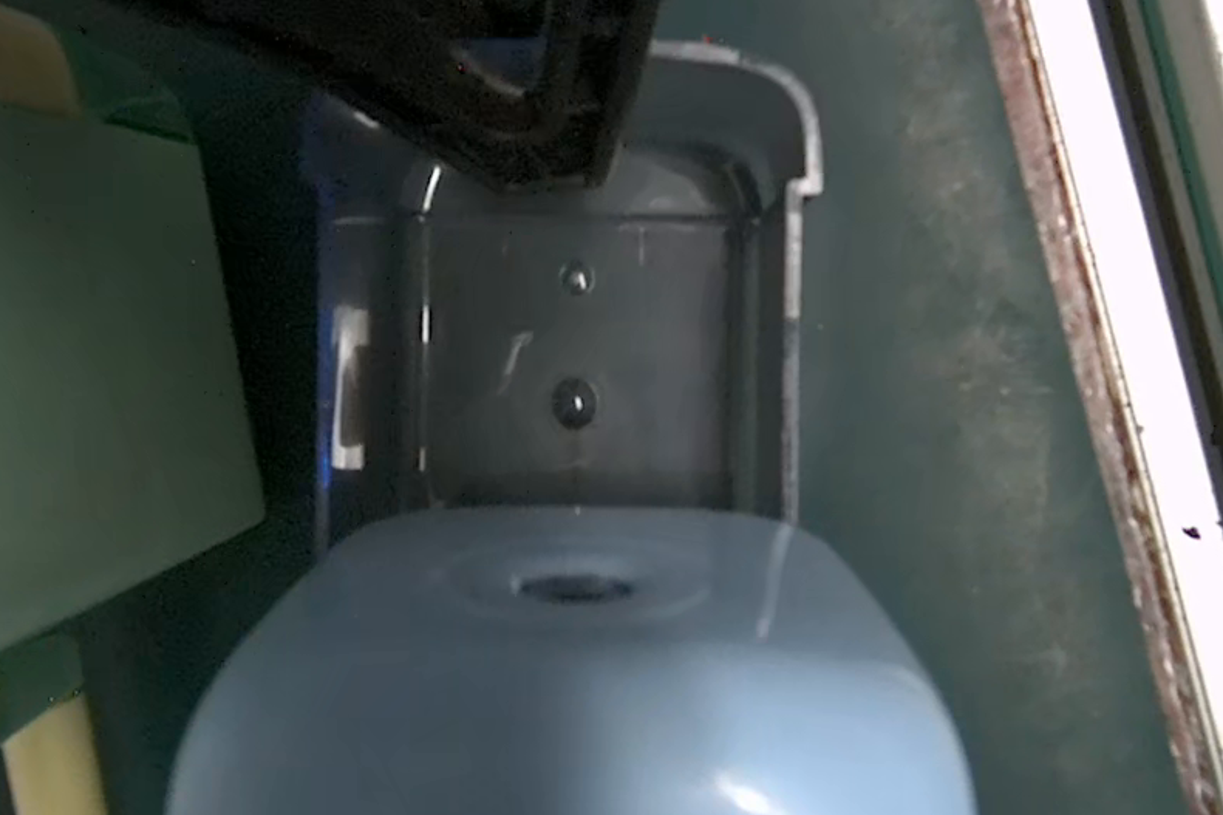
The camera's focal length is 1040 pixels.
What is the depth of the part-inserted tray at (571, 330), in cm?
13.1
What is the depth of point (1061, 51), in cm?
13.6
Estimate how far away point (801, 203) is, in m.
0.126
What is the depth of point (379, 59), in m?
0.090
